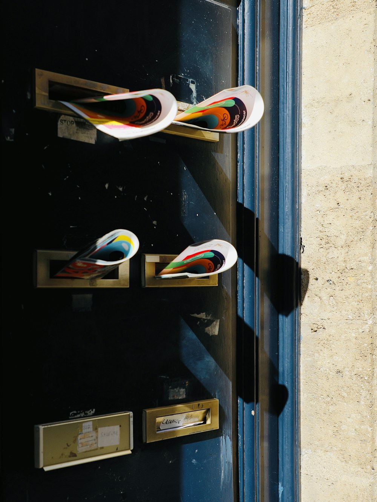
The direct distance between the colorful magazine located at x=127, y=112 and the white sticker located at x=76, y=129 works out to 0.15 m.
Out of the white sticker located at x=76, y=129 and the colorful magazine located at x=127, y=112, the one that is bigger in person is the colorful magazine.
